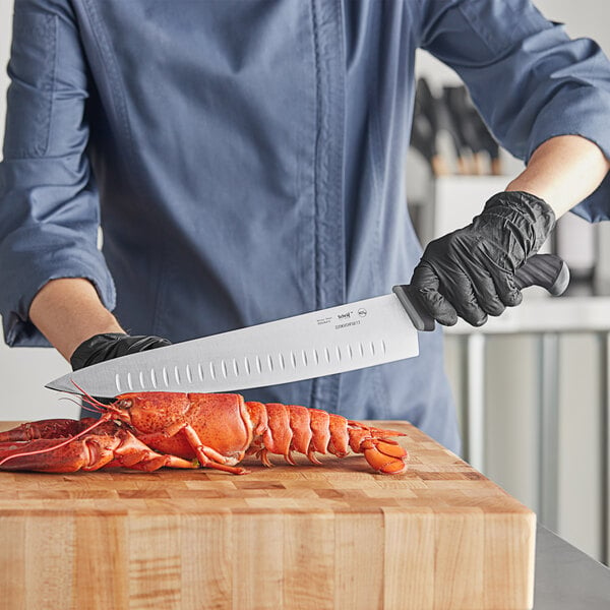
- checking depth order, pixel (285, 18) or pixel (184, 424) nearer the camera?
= pixel (184, 424)
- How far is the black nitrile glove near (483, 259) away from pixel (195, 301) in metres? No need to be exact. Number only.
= 0.3
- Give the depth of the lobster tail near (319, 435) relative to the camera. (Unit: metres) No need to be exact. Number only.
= 1.2
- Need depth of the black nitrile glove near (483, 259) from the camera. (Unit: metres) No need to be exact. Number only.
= 1.2
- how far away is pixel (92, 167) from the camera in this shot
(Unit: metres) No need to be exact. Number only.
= 1.5
